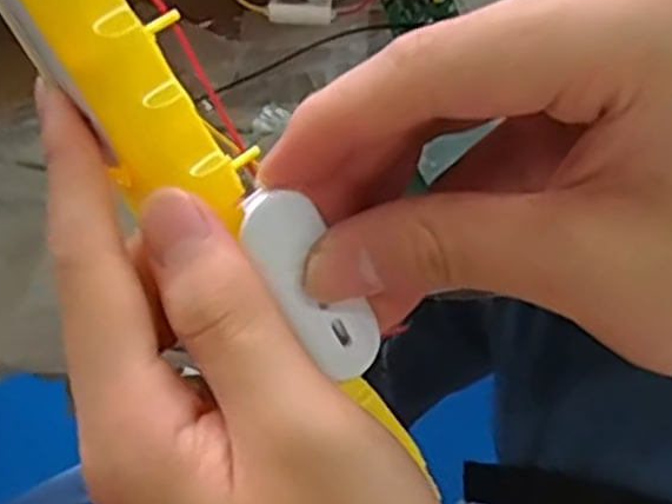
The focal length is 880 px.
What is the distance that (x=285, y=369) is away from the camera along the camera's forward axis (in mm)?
168

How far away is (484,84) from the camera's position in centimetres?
16.0

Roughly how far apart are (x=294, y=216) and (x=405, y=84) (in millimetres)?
40

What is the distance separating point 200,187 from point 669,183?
92mm

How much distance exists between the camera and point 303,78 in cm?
32.8

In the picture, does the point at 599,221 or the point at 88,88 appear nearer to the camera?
the point at 599,221

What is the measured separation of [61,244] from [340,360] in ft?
0.219

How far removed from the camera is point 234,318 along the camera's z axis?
17.0 cm

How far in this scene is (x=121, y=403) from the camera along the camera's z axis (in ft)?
0.555

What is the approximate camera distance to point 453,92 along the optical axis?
16.2 cm

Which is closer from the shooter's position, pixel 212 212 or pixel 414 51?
pixel 414 51

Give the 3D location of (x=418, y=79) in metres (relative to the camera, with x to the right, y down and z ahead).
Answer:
(0.015, -0.032, 0.163)

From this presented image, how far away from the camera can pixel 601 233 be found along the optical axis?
163 millimetres

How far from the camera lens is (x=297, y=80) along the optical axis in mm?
328

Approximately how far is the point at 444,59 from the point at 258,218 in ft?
0.166

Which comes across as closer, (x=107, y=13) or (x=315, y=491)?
(x=315, y=491)

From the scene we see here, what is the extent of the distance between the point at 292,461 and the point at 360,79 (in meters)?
0.072

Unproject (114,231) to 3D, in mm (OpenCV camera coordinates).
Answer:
(-47, -4, 184)

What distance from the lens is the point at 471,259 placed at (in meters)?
0.177

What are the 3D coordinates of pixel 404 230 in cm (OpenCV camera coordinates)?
(1.4, -0.4, 18.1)

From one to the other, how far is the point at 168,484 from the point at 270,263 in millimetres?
50
